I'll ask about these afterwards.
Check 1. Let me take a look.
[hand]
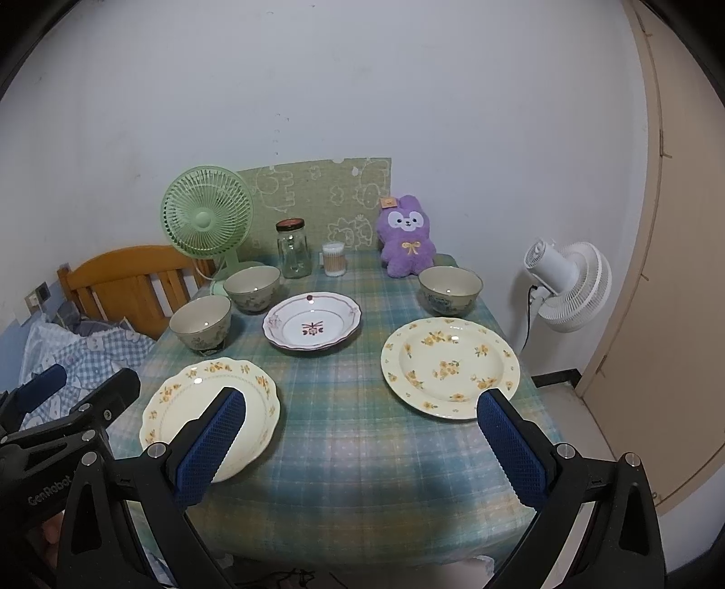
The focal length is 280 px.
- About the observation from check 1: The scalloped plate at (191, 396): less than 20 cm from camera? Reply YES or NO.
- NO
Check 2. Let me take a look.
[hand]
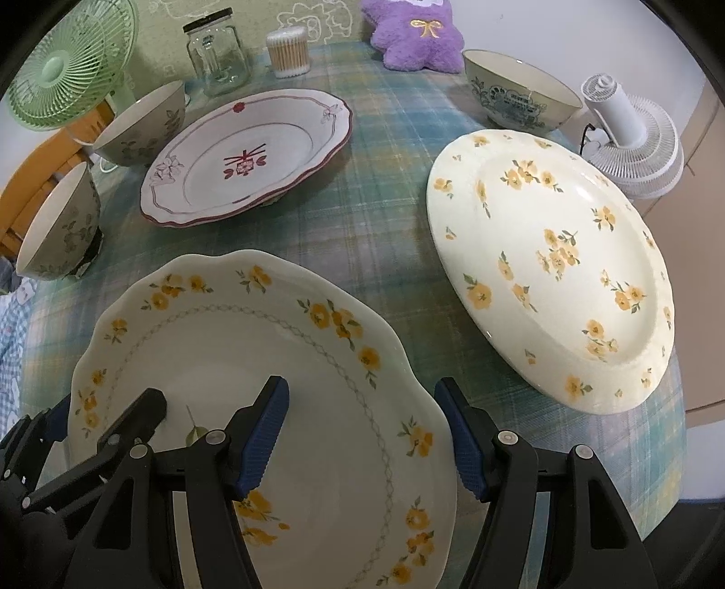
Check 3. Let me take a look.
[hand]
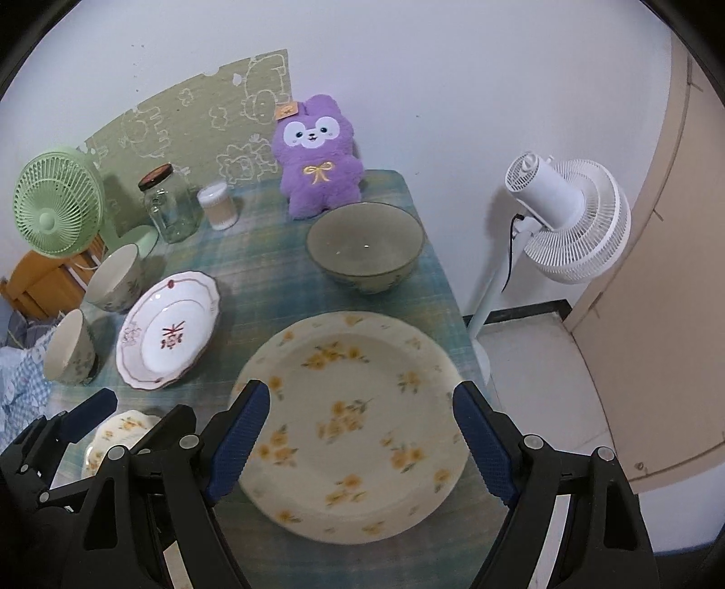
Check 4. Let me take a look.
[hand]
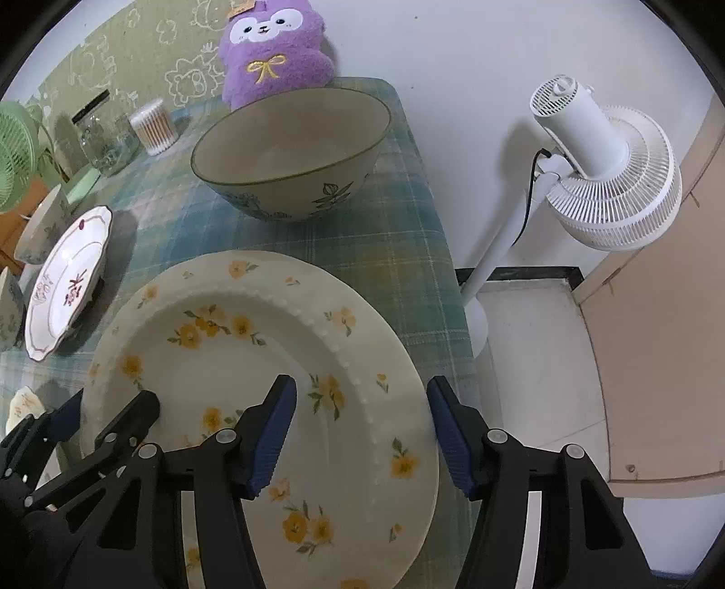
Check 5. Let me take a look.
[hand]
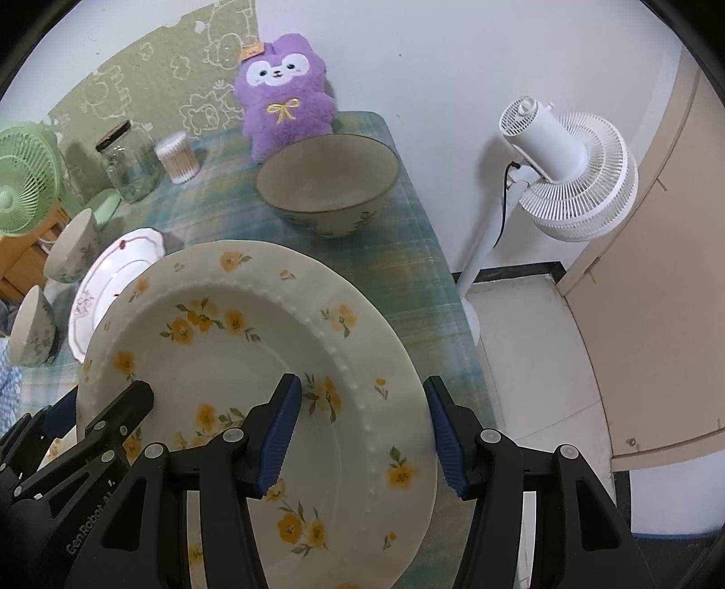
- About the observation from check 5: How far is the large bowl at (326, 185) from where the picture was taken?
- 25.5 cm
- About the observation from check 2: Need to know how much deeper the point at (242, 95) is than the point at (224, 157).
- 6.8 cm
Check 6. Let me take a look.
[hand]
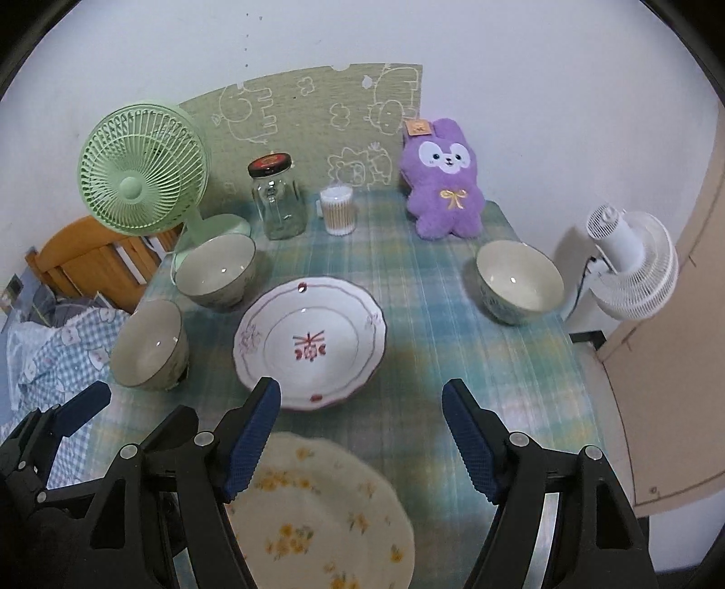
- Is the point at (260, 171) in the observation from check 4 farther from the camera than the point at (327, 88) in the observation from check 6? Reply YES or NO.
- NO
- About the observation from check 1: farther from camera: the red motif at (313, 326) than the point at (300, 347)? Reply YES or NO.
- YES
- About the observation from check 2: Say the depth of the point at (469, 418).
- 8.3 cm
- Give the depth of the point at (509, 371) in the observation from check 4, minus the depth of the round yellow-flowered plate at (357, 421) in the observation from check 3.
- 60.5 cm
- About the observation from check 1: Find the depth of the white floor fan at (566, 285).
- 62.1 cm
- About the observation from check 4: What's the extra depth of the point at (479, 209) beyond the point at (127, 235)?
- 42.8 cm
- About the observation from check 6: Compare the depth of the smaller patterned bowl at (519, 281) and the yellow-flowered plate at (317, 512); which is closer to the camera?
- The yellow-flowered plate
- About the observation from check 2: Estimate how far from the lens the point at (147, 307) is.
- 12.0 cm
